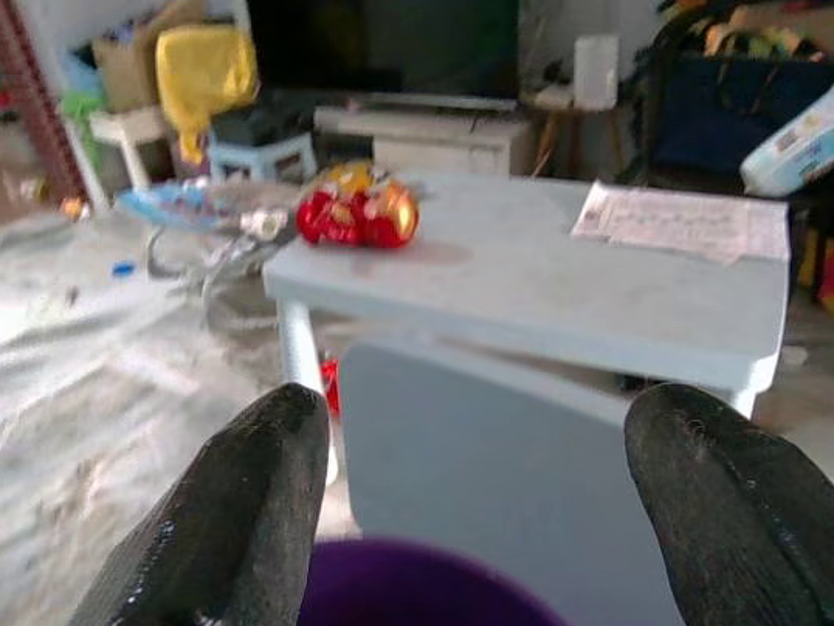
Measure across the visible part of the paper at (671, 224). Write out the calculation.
Physical size ≈ 31.1 cm
Edge pixels: (580, 215), (788, 237)
Size in pixels = √((788 - 580)² + (237 - 215)²) = 209 px
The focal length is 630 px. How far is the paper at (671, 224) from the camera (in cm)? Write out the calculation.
Depth = focal length · physical size / size in pixels = 630 · 31.1 / 209 = 93.7 cm
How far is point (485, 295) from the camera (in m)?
0.856
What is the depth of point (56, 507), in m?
1.212
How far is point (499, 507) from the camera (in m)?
0.438
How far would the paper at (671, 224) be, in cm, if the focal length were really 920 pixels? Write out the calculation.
Depth = focal length · physical size / size in pixels = 920 · 31.1 / 209 = 136.9 cm
